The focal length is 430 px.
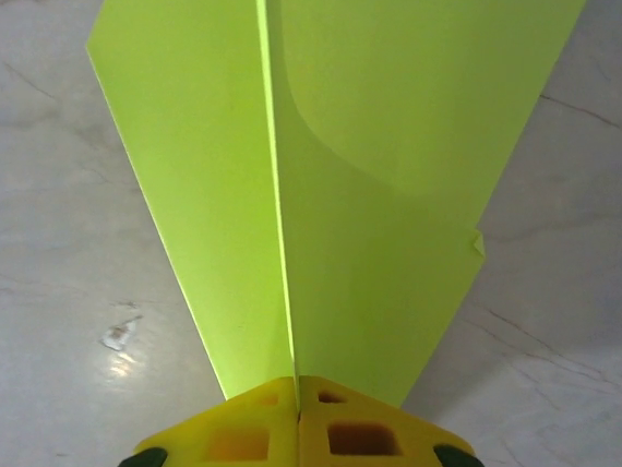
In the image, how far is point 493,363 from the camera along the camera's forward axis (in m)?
0.101

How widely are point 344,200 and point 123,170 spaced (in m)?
0.052

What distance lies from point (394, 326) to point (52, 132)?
3.62 inches

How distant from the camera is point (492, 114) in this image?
0.314 feet

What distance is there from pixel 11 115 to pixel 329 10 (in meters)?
0.078

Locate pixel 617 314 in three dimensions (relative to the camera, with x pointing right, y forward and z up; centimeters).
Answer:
(6.9, 9.9, -1.8)

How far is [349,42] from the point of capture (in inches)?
3.72

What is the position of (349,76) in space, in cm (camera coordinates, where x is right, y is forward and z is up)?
(0.8, 9.5, 3.5)

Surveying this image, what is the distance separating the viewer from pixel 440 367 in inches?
3.97

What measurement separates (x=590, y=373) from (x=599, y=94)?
0.205 ft

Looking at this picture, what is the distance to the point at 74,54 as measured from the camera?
0.316ft

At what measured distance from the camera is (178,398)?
0.339 feet

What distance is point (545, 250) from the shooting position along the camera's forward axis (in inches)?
3.86

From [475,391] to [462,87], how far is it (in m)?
0.069

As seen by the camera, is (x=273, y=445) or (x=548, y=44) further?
(x=548, y=44)

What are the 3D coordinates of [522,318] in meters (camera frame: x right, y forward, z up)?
(0.048, 0.099, -0.019)

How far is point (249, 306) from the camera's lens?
0.100 metres

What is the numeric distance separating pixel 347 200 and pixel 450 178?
23 millimetres

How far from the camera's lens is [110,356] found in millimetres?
103

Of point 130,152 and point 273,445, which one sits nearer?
point 273,445

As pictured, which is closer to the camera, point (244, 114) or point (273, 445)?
point (273, 445)
